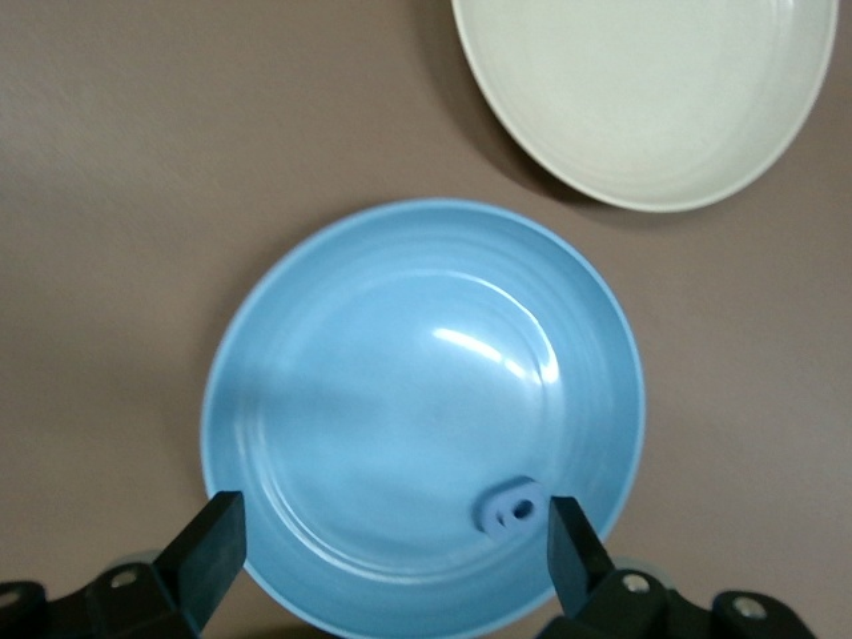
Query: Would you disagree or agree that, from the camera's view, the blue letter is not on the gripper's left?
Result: Agree.
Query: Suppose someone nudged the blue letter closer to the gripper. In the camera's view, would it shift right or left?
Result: Left.
